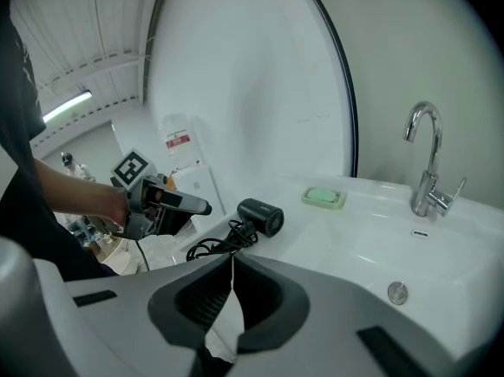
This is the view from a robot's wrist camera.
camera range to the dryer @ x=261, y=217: 30.4 cm.
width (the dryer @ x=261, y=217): 6.3 cm.
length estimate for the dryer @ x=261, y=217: 13.0 cm.
